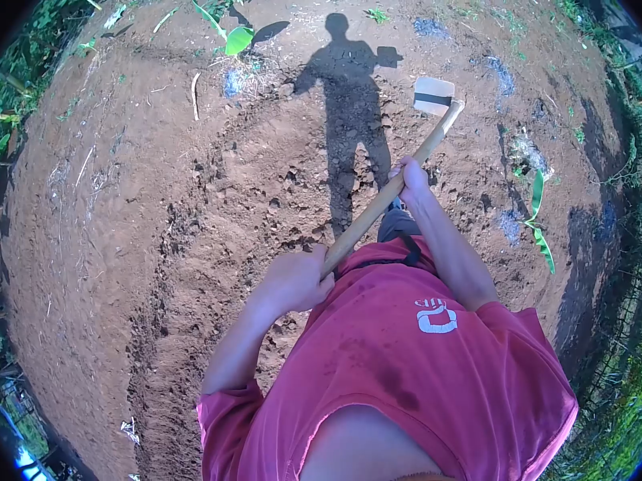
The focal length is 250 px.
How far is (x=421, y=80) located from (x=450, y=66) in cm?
95.7

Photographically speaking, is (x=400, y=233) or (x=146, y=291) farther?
(x=146, y=291)

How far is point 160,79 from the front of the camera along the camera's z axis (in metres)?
1.202

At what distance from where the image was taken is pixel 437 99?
0.784 metres

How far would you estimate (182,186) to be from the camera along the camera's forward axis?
1466 millimetres

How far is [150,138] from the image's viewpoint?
1.286 metres

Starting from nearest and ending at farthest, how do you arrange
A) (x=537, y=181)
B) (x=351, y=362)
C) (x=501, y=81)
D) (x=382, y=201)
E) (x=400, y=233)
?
1. (x=351, y=362)
2. (x=382, y=201)
3. (x=400, y=233)
4. (x=537, y=181)
5. (x=501, y=81)

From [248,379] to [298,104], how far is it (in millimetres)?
1439

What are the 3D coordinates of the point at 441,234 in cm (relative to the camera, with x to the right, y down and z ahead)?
(22.7, -1.1, 42.6)

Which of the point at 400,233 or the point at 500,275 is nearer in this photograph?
the point at 400,233

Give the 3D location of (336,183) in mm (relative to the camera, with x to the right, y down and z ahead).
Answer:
(85, -324, 1369)

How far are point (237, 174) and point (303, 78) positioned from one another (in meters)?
0.705

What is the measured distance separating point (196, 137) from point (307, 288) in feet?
5.114

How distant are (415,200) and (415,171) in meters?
0.065

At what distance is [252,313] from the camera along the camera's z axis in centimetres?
32.1

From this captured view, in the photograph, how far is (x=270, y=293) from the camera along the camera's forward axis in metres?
0.323

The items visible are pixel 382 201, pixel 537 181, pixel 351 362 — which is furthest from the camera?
pixel 537 181

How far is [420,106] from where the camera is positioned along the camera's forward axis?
0.852 metres

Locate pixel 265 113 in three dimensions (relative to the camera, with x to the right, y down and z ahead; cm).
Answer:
(-32.5, -73.4, 127.4)

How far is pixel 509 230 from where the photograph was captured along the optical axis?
133.9cm

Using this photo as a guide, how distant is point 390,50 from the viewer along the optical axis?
1.290 meters

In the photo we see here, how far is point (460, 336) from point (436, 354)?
0.037 m

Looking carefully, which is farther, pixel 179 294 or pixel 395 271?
pixel 179 294
